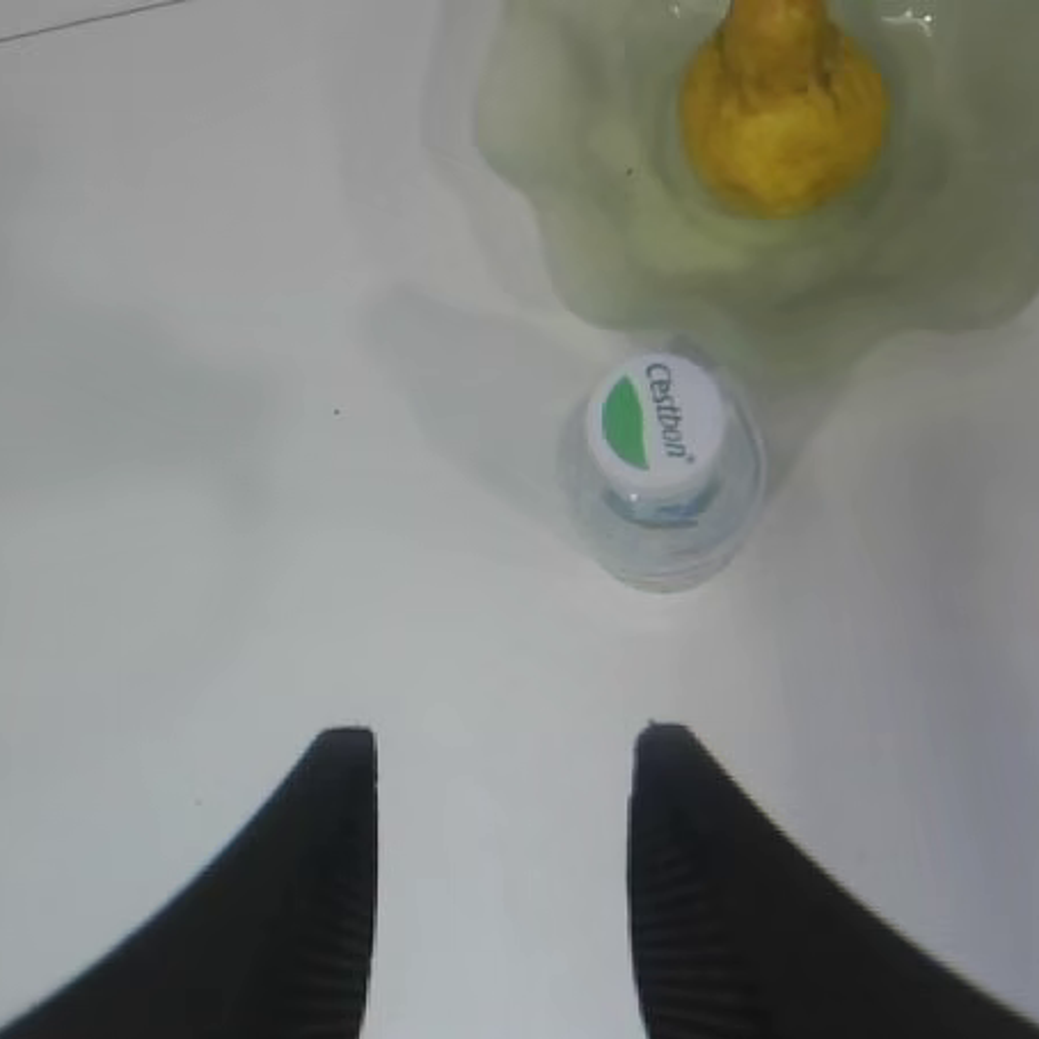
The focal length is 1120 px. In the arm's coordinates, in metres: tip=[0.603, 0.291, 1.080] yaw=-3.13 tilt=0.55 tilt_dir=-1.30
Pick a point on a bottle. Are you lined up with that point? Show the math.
Bottle: pixel (664, 470)
Going straight down, the gripper lands at: (614, 728)
Error right in the picture: about 0.019 m
Error up in the picture: about 0.061 m
Picture right, in the arm's axes = (cos(yaw), sin(yaw)) = (cos(-3.13), sin(-3.13)) = (-1.000, -0.012)
Picture up, in the arm's axes = (-sin(yaw), cos(yaw)) = (0.012, -1.000)
Move = error right * picture right + error up * picture up = 0.019 * (-1.000, -0.012) + 0.061 * (0.012, -1.000) = (-0.018, -0.061) m
Target = tip + move = (0.603, 0.291) + (-0.018, -0.061) = (0.585, 0.230) m
Distance to move = sqrt((-0.018)^2 + (-0.061)^2) = 0.064 m
Lined up (within 0.02 m)? 0.064 >= 0.02, so no
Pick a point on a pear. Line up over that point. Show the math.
Pear: pixel (786, 101)
Going straight down, the gripper lands at: (614, 728)
Error right in the picture: about 0.060 m
Error up in the picture: about 0.205 m
Picture right, in the arm's axes = (cos(yaw), sin(yaw)) = (cos(-3.13), sin(-3.13)) = (-1.000, -0.012)
Picture up, in the arm's axes = (-sin(yaw), cos(yaw)) = (0.012, -1.000)
Move = error right * picture right + error up * picture up = 0.060 * (-1.000, -0.012) + 0.205 * (0.012, -1.000) = (-0.058, -0.206) m
Target = tip + move = (0.603, 0.291) + (-0.058, -0.206) = (0.545, 0.085) m
Distance to move = sqrt((-0.058)^2 + (-0.206)^2) = 0.214 m
Lined up to begin with (within 0.02 m)? 0.214 >= 0.02, so no
